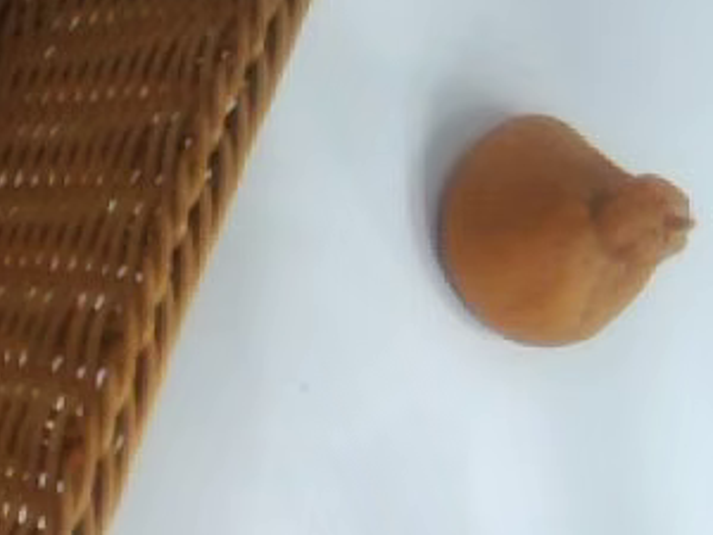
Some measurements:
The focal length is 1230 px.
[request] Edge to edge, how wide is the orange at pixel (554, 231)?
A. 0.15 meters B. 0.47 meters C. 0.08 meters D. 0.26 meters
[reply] C.
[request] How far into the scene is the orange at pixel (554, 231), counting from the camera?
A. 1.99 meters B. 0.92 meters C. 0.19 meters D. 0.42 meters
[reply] D.
